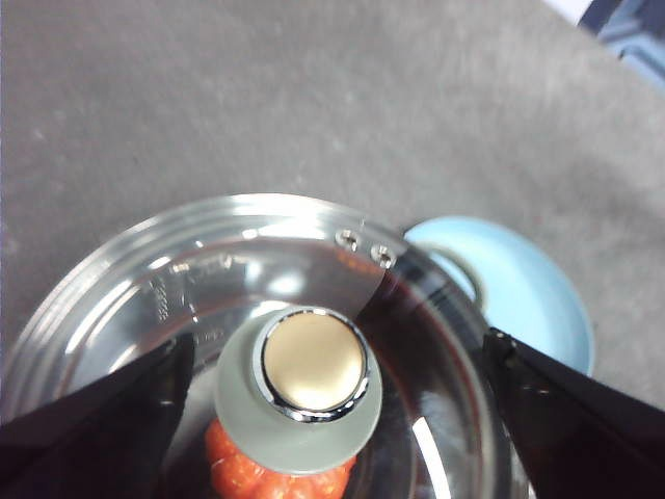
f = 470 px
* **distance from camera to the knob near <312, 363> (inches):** 7
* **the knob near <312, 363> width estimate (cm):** 7
